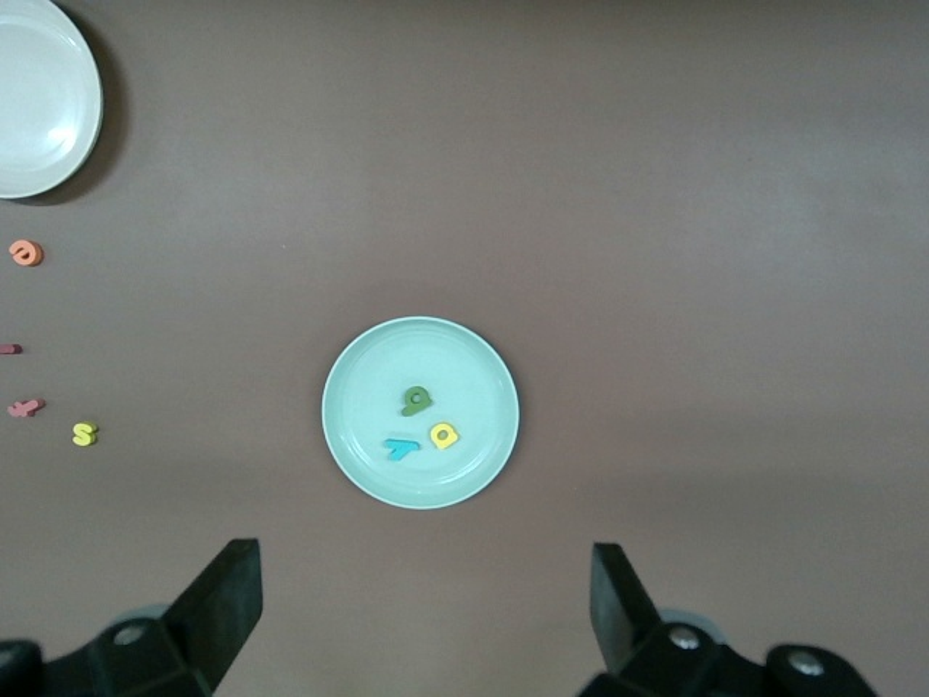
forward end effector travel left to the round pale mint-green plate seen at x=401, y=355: 41.6 centimeters
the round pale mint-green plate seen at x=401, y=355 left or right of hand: left
